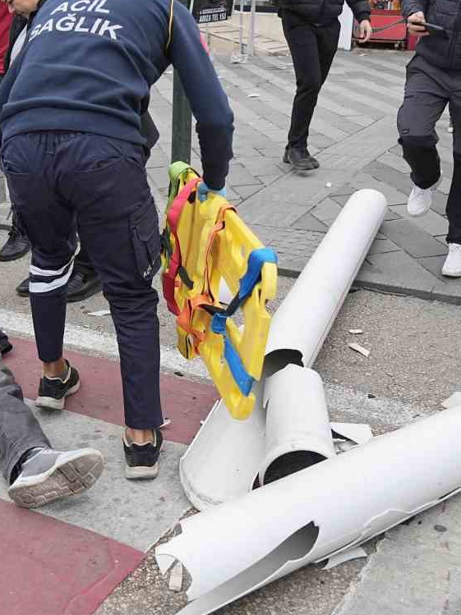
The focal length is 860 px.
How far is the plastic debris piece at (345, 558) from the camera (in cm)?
237.3
